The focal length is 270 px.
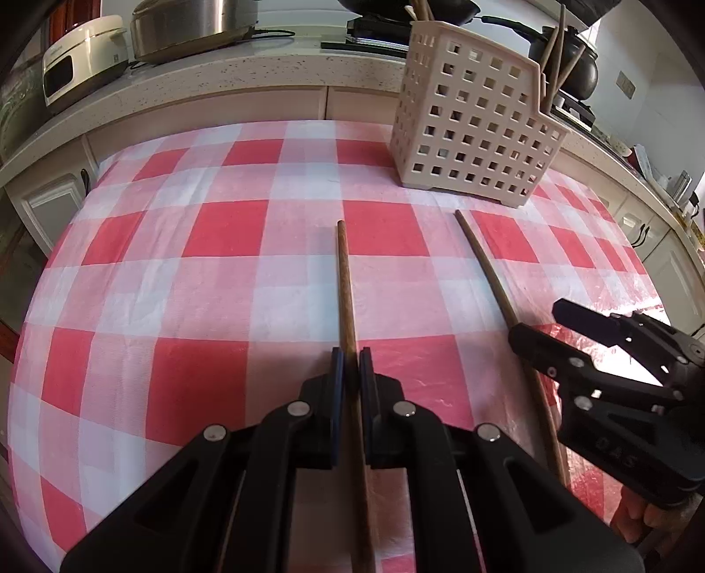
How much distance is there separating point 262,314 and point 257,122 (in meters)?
0.274

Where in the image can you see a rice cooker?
[79, 57]

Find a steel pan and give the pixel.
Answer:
(190, 22)

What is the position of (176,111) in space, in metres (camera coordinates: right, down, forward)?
(-0.222, -0.228, 0.236)

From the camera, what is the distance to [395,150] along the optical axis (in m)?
0.236

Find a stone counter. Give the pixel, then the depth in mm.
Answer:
(264, 74), 214 mm

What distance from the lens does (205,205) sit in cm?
18.7

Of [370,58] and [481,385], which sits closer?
[481,385]

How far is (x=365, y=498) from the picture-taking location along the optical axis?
95mm

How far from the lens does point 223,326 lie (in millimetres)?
134

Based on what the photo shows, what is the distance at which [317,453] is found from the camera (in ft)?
0.217

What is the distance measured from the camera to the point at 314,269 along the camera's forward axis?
0.535ft

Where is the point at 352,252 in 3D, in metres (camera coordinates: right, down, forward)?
(0.001, -0.024, 0.174)

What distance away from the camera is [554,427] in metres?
0.113

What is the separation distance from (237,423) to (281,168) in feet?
0.678

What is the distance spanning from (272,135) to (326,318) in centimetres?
23.3

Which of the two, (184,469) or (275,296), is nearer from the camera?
(184,469)

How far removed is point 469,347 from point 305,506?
0.397 ft

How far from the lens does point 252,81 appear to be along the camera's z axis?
0.716 ft

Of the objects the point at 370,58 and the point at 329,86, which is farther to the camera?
the point at 329,86
